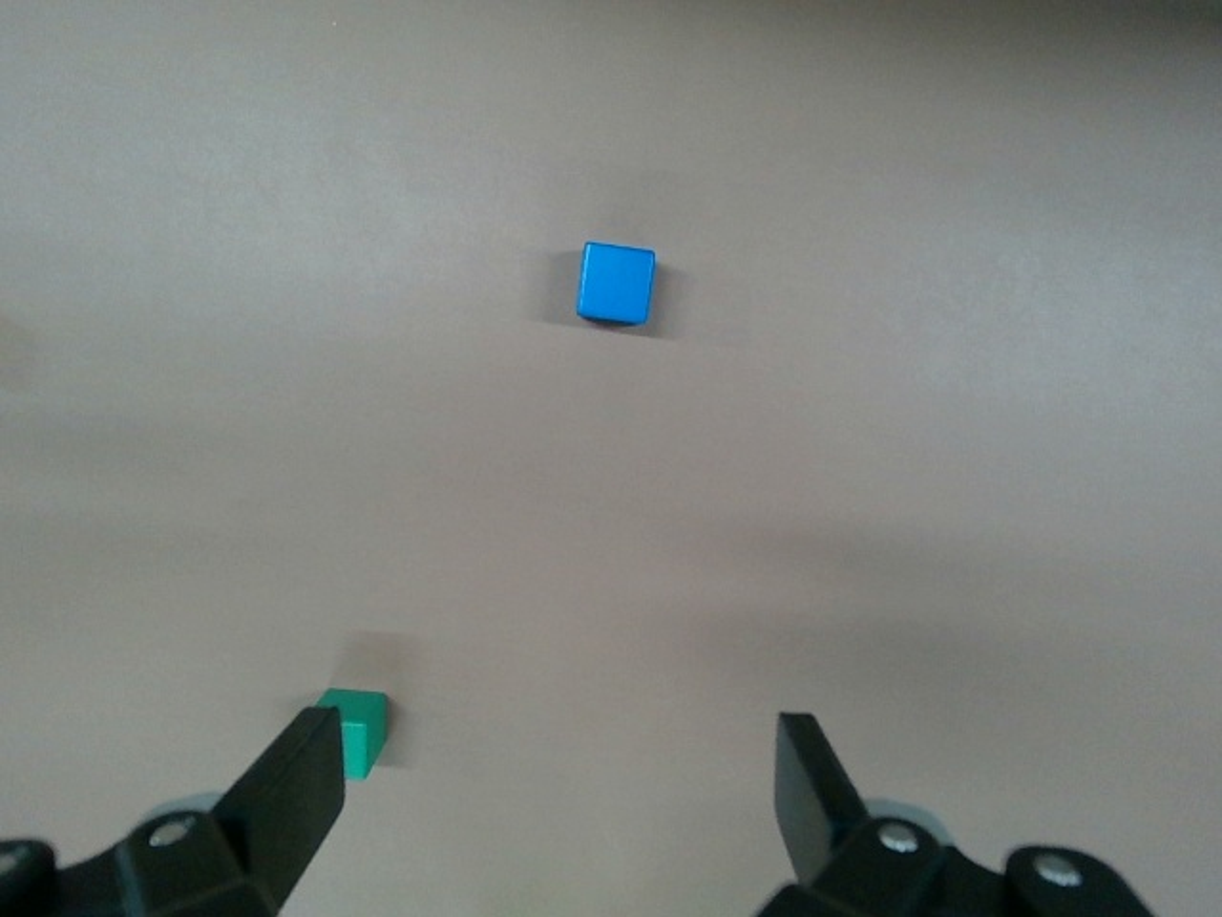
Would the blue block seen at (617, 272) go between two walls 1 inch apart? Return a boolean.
false

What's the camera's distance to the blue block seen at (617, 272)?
Depth: 19.8 inches.

